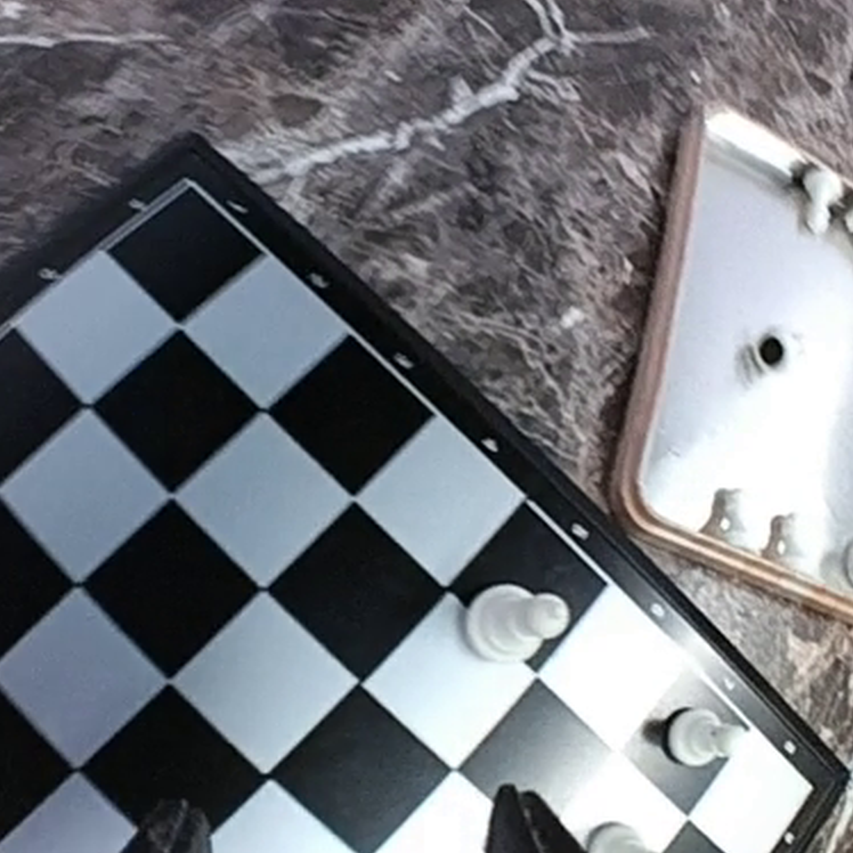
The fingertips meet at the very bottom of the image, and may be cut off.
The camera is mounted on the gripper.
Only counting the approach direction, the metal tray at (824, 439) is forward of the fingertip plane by 0.150 m.
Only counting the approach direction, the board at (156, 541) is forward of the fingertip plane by 0.093 m.
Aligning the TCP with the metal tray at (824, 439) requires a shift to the right.
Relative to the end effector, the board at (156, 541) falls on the left.
